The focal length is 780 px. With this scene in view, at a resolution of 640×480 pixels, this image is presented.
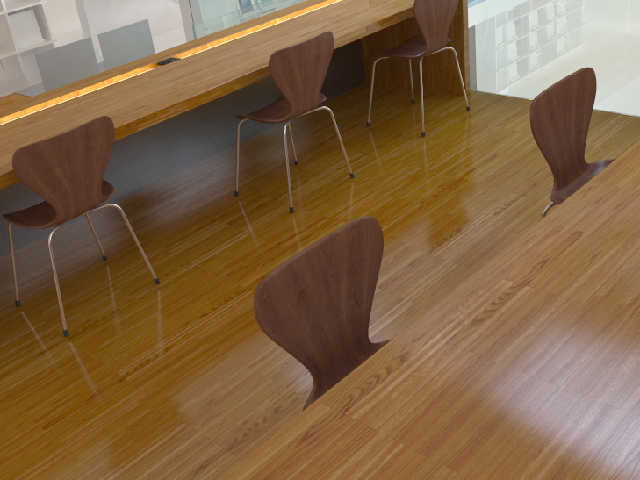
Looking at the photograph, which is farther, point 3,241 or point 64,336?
point 3,241

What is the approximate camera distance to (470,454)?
1167 millimetres

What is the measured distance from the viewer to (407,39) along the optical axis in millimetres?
4556

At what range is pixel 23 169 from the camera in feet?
8.02

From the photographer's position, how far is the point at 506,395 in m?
1.28

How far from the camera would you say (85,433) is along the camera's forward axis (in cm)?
223

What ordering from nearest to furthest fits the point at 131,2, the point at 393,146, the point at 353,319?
the point at 353,319
the point at 393,146
the point at 131,2

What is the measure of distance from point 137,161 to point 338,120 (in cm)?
119

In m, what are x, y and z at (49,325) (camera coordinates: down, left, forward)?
(0.31, 0.98, 2.79)

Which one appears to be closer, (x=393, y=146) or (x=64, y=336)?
(x=64, y=336)

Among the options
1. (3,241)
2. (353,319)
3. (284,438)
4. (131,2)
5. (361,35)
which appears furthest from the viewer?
(131,2)

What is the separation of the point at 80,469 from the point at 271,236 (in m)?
1.35

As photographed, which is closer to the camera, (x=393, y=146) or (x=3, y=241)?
(x=3, y=241)

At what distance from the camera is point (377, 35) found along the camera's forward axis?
15.4ft

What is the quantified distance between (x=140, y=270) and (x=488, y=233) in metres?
1.37

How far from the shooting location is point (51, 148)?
8.15 feet

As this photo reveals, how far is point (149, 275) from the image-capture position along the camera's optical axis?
3.03 m

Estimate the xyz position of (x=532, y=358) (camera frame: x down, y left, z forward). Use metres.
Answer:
(0.20, -0.36, 1.35)

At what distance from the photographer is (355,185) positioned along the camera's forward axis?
11.6ft

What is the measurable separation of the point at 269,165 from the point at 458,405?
2.75 meters

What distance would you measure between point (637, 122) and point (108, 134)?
8.30ft

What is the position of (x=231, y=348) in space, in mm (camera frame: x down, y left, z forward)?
(355, 289, 2525)

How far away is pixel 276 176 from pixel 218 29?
2.75 metres
